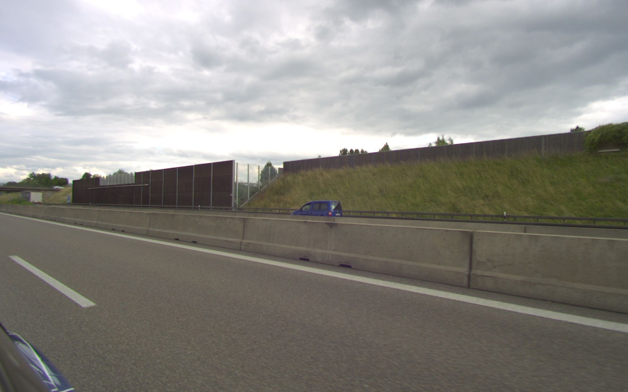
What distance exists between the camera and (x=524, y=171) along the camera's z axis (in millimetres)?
30595

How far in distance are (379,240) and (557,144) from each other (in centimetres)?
3261

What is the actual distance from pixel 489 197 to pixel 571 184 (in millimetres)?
5743

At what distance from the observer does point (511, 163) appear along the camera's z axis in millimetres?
32372

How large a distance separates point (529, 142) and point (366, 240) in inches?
1291

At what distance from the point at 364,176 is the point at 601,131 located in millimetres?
22221

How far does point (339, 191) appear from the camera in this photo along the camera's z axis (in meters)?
41.3

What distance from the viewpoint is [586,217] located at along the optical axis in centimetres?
2367

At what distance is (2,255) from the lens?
352 inches

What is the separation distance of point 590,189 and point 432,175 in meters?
13.5

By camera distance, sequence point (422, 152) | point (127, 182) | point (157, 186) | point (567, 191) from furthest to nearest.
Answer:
point (127, 182) → point (157, 186) → point (422, 152) → point (567, 191)

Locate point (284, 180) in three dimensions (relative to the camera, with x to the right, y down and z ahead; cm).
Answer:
(-434, -222, 5071)

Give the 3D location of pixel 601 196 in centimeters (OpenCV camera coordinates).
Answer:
(2059, 4, 2470)

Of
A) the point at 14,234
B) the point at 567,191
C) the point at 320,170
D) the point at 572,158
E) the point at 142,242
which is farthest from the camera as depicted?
the point at 320,170

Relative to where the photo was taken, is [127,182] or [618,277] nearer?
[618,277]

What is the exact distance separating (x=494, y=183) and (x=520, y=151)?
5054 millimetres

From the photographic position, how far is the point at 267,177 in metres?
59.4

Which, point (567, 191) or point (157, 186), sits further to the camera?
point (157, 186)

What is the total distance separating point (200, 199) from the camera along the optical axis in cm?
4966

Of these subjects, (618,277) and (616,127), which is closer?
(618,277)

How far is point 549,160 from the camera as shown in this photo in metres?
30.5

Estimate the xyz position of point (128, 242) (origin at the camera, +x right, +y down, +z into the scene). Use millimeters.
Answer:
(-6322, 1545, 11518)

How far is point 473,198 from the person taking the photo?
30.0m
